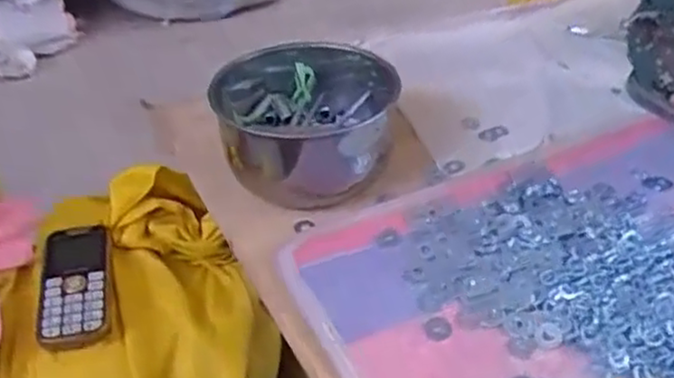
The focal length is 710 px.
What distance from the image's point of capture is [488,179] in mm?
656

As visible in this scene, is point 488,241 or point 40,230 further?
point 40,230

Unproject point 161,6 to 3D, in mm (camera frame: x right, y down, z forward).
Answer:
(-459, -477, 1858)

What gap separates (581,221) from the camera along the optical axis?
58.3cm

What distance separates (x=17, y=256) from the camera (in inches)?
24.29

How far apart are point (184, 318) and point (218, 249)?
8.0cm

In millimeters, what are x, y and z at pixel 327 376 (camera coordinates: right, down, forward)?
(-7, 124, 471)

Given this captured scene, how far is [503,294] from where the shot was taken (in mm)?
525

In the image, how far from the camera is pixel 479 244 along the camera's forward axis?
571mm

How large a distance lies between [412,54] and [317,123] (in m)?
0.285

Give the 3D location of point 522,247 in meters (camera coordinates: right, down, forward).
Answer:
(0.148, 0.047, 0.567)

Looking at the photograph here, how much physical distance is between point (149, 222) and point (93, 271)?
0.073 metres

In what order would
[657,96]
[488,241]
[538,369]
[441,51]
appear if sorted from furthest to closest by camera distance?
[441,51] → [657,96] → [488,241] → [538,369]

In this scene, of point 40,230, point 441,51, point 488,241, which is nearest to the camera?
point 488,241

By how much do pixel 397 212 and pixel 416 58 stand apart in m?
0.366

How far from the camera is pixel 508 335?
50.0 cm

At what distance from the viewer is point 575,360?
48.3 cm

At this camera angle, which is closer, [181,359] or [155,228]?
[181,359]

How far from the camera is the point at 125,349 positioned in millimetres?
576

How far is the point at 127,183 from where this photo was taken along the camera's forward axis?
0.665 metres

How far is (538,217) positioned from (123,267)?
1.189 feet

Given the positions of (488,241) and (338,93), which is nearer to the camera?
(488,241)

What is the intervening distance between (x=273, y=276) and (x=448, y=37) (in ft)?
1.514
